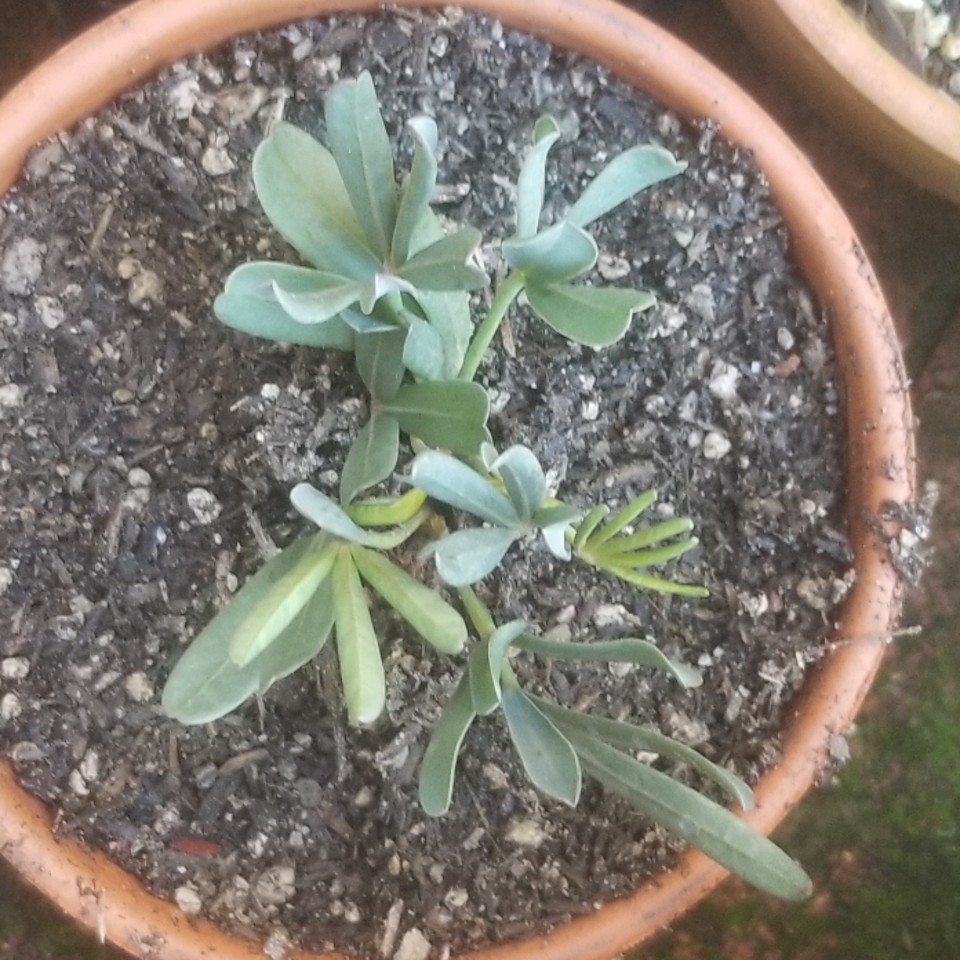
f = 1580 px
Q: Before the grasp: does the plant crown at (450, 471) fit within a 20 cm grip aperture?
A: Yes.
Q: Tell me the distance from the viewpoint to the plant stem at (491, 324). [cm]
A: Depth: 32.3 cm.
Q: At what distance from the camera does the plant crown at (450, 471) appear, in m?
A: Depth: 0.293 m.
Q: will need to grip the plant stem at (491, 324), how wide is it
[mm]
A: That'd be about 4 mm.
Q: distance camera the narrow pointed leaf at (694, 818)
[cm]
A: 30.5 cm or so.
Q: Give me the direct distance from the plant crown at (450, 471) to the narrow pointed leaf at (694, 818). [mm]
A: Estimated: 83 mm.
